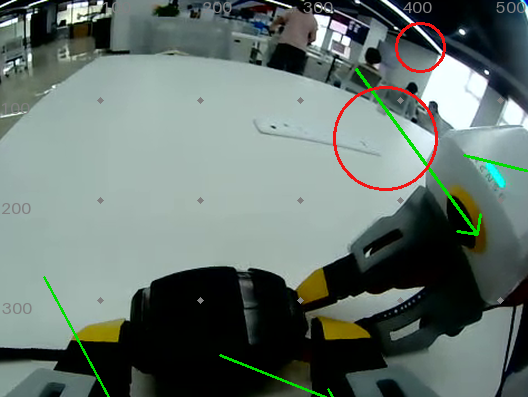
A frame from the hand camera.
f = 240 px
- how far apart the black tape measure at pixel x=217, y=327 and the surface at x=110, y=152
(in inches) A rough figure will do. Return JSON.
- {"value_in": 10}
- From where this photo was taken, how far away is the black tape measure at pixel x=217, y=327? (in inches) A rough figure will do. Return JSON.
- {"value_in": 3}
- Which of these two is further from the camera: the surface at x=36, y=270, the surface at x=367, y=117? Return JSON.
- {"value": "surface at x=367, y=117"}
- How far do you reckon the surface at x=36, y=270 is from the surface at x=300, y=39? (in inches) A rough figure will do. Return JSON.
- {"value_in": 120}
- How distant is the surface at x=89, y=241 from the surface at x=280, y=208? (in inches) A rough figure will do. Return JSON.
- {"value_in": 8}
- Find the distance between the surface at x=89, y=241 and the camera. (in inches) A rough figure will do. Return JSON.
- {"value_in": 6}
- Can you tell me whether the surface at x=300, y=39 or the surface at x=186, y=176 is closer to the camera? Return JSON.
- {"value": "surface at x=186, y=176"}
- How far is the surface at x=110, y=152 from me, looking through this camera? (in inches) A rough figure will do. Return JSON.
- {"value_in": 10}
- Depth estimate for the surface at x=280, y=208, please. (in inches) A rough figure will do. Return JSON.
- {"value_in": 10}
